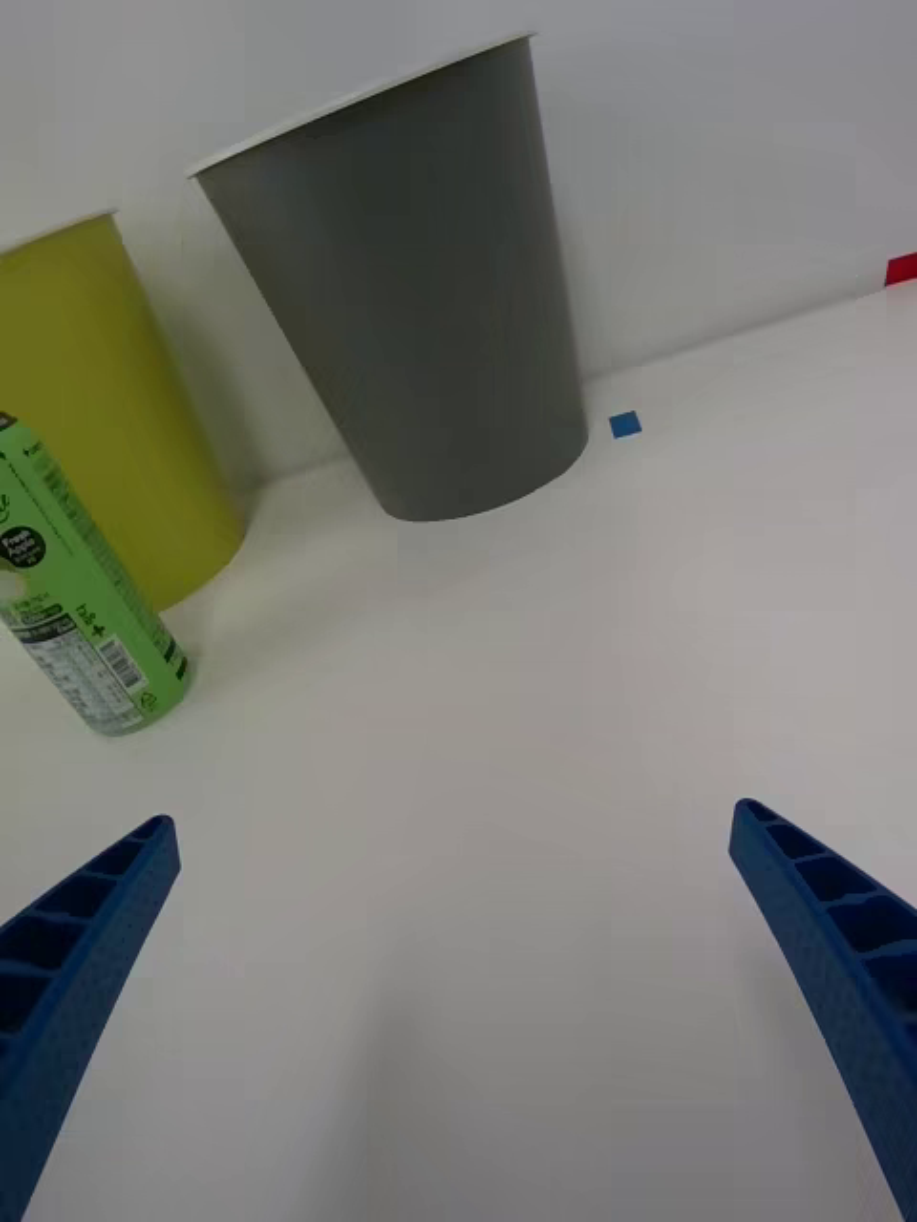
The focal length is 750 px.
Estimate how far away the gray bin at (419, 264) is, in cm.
40.2
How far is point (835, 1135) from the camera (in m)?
0.171
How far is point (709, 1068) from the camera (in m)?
0.190
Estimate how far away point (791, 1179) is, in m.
0.168
